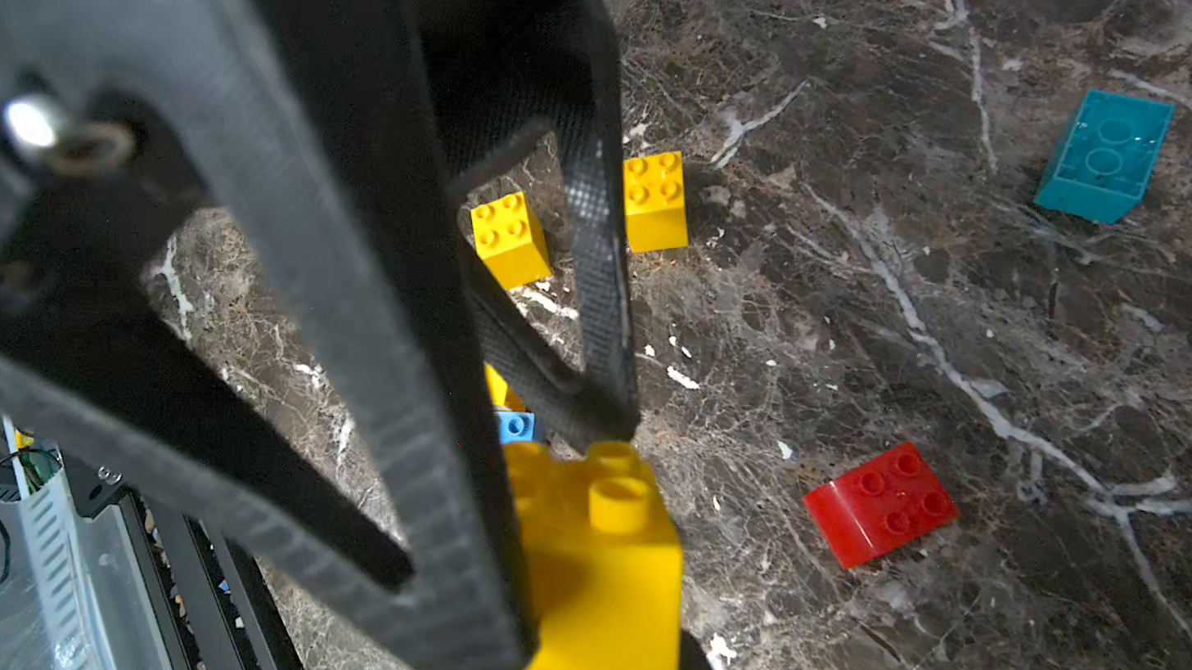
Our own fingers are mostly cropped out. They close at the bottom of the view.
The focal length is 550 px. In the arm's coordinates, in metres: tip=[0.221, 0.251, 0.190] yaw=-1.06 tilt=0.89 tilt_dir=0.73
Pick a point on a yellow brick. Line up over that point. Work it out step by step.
Yellow brick: pixel (594, 609)
Where the gripper would land: (559, 660)
Offset right in the image ≈ 0.011 m
Offset up in the image ≈ 0.008 m
Image right, in the arm's axes = (cos(yaw), sin(yaw)) = (cos(-1.06), sin(-1.06)) = (0.489, -0.872)
Image up, in the arm's axes = (-sin(yaw), cos(yaw)) = (0.872, 0.489)
Move = offset right × image right + offset up × image up = 0.011 × (0.489, -0.872) + 0.008 × (0.872, 0.489) = (0.012, -0.006) m
Target = tip + move = (0.221, 0.251) + (0.012, -0.006) = (0.233, 0.245) m
Distance to move = √(0.012² + (-0.006)²) = 0.013 m
Lined up to begin with (within 0.02 m)? 0.013 < 0.02, so yes
